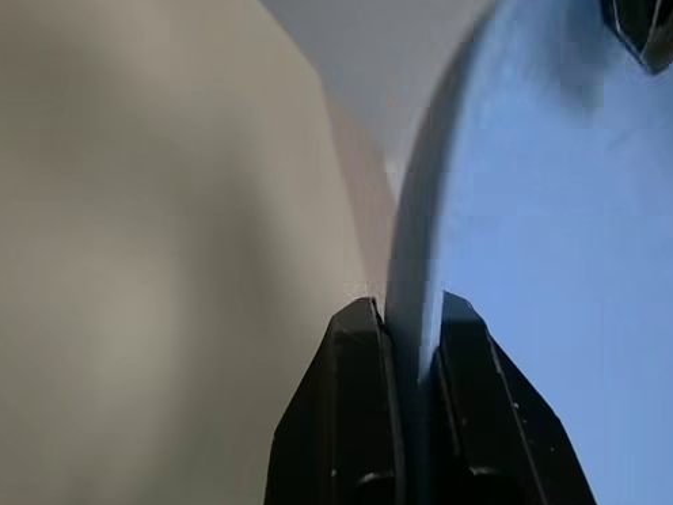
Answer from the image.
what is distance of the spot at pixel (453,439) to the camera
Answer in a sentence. Measured from the camera, the spot at pixel (453,439) is 6.2 cm away.
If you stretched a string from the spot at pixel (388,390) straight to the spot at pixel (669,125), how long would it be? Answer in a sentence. A straight line from the spot at pixel (388,390) to the spot at pixel (669,125) would be 17.1 cm long.
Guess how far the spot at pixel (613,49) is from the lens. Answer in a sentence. In camera coordinates, the spot at pixel (613,49) has a depth of 15.8 cm.
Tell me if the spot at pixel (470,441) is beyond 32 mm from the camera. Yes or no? Yes
